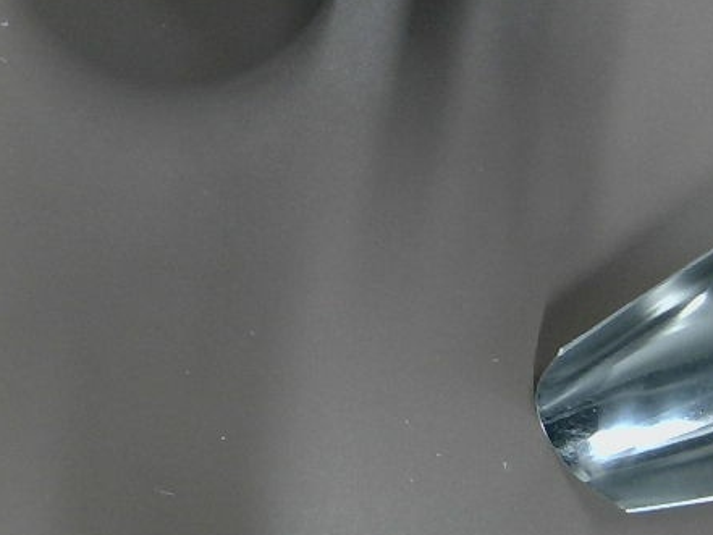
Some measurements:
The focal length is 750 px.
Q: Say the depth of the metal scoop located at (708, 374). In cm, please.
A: 29.0
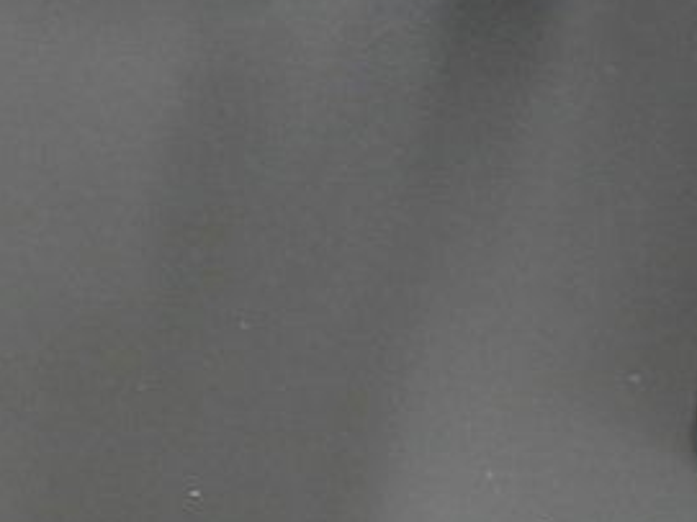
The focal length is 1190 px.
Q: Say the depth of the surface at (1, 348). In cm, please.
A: 30.6
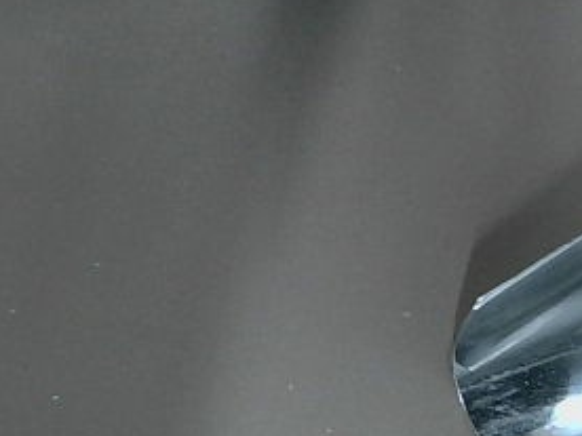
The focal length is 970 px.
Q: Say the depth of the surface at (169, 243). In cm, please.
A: 30.8
